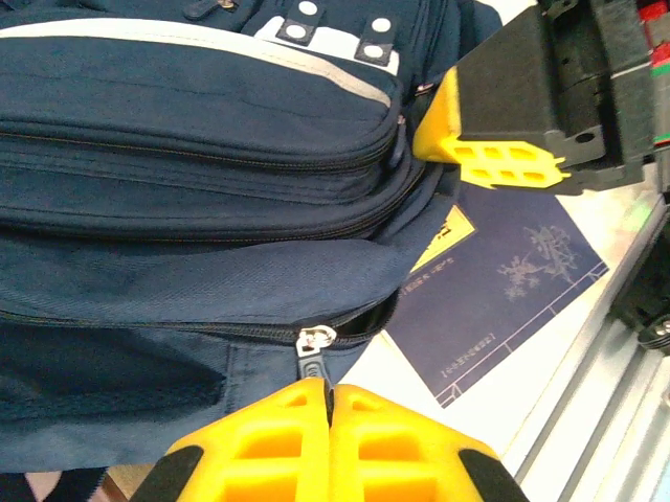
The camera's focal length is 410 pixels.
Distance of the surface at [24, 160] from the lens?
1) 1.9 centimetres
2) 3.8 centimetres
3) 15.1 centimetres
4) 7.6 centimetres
3
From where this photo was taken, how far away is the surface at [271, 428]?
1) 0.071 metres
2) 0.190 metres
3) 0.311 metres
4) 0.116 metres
1
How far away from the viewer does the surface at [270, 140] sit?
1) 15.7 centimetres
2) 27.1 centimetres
1
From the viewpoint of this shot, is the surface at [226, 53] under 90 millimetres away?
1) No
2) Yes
1
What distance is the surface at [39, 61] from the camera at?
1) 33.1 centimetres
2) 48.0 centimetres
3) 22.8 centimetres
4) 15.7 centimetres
4
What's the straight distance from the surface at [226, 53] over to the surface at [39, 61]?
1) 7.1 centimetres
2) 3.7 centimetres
1
